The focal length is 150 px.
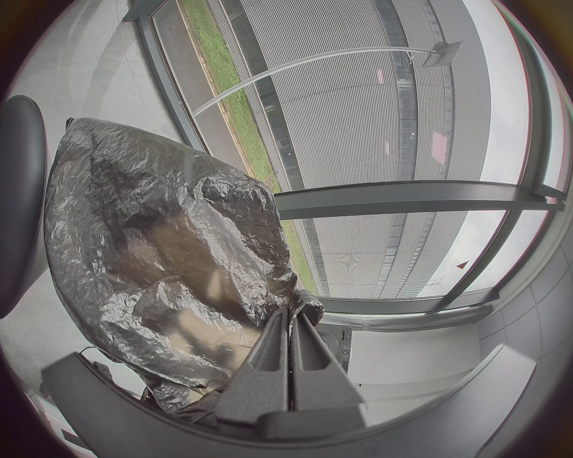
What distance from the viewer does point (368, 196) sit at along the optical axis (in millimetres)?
661

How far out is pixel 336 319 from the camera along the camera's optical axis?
1793mm

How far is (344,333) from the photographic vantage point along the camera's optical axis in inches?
62.53

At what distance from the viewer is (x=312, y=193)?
2.655ft

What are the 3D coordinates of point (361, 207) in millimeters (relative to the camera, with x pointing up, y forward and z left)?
(101, 652, -337)

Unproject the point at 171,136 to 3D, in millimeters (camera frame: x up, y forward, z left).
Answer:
(490, 614, 601)

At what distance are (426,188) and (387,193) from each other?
0.215 meters

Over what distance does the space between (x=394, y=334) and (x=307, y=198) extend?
2.067 m

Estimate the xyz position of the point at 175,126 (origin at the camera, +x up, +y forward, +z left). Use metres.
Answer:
(0.560, 0.624, 0.600)

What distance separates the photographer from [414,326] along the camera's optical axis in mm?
1393

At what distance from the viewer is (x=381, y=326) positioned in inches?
62.46

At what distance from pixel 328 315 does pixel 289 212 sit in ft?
5.635

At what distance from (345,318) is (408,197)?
1764 millimetres

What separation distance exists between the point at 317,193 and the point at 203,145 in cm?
71.7

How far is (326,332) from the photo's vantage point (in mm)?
1591

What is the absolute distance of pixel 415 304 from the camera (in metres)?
1.366

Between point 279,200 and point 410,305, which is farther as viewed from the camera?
point 410,305

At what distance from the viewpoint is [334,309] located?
67.15 inches

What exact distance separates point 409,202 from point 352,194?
10.49 inches
